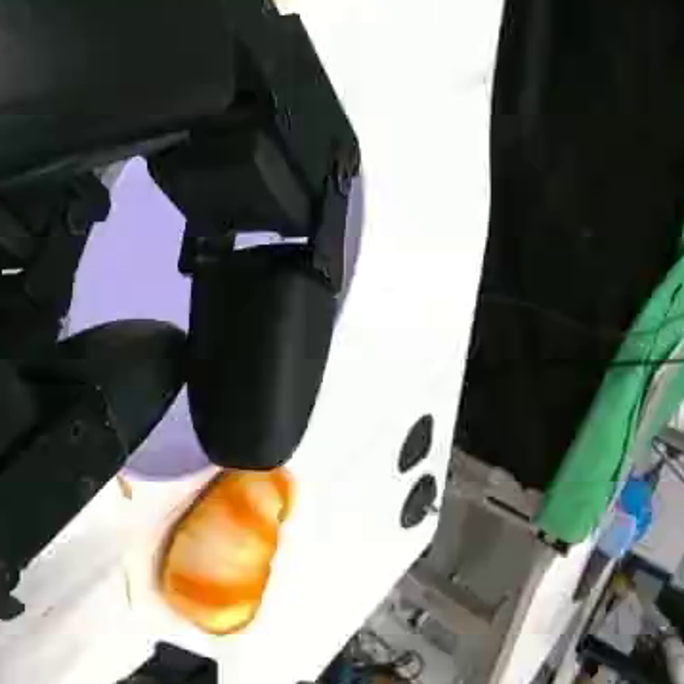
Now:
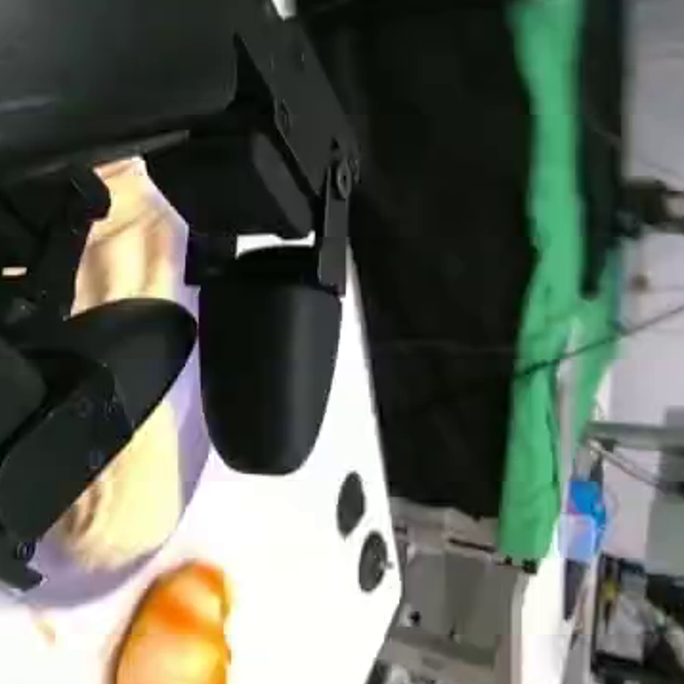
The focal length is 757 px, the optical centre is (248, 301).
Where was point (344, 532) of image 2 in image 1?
[402, 468]
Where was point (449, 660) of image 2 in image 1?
[451, 602]
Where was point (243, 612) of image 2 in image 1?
[298, 520]
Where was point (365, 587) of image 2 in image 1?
[405, 523]
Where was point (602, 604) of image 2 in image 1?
[609, 594]
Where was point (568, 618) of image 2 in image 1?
[576, 599]
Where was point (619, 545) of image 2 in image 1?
[653, 551]
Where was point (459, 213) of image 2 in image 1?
[612, 185]
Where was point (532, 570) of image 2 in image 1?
[562, 550]
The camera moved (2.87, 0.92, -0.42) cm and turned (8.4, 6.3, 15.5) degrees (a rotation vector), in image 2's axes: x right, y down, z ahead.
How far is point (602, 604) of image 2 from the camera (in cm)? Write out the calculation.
Match in image 1: (609, 594)
Lens distortion: small
Without the rotation = (609, 594) rotated by (-8.4, -6.3, -15.5) degrees = (609, 609)
Shift in x = 609 - 602 = 7 px, too small to triangulate
Estimated depth ≈ 242.7 cm
